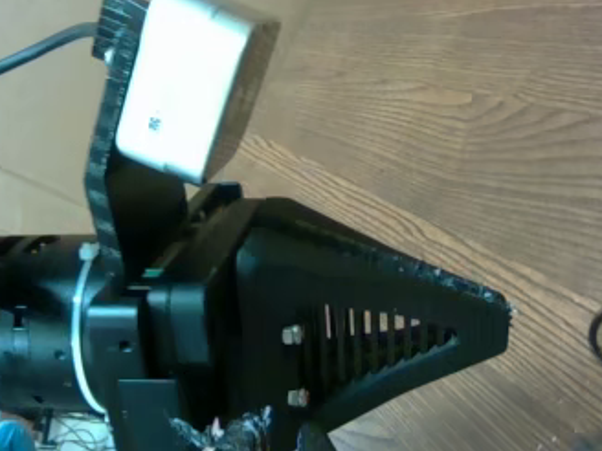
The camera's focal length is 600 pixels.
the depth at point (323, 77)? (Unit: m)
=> roughly 0.809 metres
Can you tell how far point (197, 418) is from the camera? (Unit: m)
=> roughly 0.156 metres
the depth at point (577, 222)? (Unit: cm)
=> roughly 40.8 centimetres
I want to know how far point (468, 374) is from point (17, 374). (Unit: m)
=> roughly 0.335 metres
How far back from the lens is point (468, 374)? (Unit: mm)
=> roughly 428 millimetres
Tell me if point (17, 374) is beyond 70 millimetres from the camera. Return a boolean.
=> true
